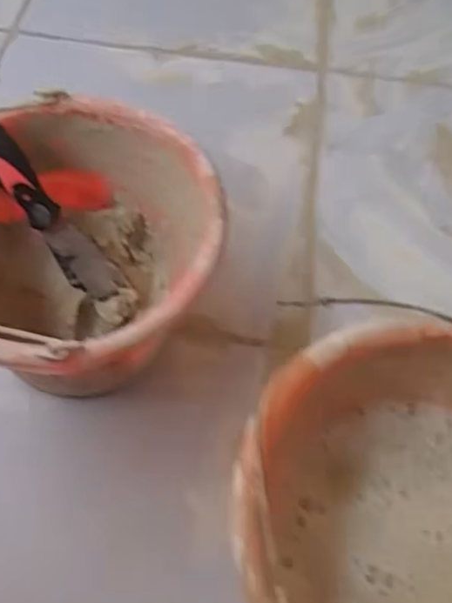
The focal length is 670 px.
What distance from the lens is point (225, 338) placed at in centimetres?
61.0

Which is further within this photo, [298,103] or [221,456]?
[298,103]

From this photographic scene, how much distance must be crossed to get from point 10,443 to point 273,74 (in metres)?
0.543

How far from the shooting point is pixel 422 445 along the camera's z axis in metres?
0.486

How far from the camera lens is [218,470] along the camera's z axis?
1.790ft

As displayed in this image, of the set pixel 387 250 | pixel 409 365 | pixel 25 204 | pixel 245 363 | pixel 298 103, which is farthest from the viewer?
pixel 298 103

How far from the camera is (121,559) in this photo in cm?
50.9

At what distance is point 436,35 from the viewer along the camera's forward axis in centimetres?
87.2

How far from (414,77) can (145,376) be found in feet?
1.683

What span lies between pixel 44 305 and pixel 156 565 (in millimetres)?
237

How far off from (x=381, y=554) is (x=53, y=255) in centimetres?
34.5

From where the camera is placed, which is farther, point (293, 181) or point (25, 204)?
point (293, 181)

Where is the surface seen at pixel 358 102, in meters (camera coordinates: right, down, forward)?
(0.156, -0.236, 0.794)

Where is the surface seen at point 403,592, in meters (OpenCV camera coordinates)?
(0.110, 0.182, 0.434)

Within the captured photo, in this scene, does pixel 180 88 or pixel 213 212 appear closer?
pixel 213 212

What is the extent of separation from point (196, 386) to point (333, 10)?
1.915 feet

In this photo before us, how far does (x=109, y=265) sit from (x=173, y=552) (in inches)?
9.35

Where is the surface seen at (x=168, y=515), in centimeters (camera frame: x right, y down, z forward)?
(-4.5, 16.7, 52.5)

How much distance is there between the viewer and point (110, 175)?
585 mm

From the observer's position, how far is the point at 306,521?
1.463 feet

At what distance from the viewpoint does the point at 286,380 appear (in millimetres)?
428

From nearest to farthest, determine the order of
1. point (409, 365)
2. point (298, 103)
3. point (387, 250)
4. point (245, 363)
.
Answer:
point (409, 365) < point (245, 363) < point (387, 250) < point (298, 103)

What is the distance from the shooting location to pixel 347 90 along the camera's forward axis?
80.1 centimetres
